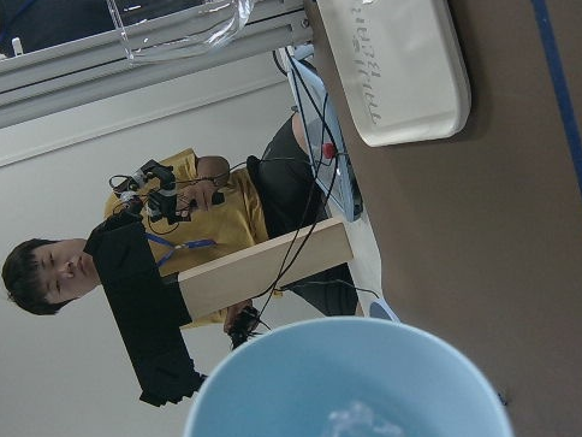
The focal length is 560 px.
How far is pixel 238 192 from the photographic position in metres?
1.670

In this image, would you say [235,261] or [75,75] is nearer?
[75,75]

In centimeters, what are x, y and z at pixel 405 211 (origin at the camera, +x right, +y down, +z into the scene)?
(11.1, -0.7, 53.9)

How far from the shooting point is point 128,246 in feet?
3.960

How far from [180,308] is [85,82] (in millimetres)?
742

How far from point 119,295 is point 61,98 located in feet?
2.322

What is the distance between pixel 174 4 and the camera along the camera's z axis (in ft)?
1.291

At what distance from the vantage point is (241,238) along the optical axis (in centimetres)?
164.7

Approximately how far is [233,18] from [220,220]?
1.258m

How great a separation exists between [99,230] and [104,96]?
2.163ft

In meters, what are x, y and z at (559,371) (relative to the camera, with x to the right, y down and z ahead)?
(0.175, 0.100, 0.365)

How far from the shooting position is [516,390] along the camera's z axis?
43.9 cm

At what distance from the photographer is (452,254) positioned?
465 mm

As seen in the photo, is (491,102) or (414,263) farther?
(414,263)

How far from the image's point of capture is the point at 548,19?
0.258 m

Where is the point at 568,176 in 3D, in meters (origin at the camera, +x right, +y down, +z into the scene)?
(0.144, -0.022, 0.286)

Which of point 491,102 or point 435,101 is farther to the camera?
point 435,101

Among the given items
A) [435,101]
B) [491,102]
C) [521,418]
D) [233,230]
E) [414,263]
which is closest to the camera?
[491,102]

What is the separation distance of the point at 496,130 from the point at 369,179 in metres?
0.282

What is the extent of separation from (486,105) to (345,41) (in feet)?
0.744

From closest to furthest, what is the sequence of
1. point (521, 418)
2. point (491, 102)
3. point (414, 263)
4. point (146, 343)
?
1. point (491, 102)
2. point (521, 418)
3. point (414, 263)
4. point (146, 343)

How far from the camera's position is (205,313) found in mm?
1259

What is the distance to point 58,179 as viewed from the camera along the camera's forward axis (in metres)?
2.400
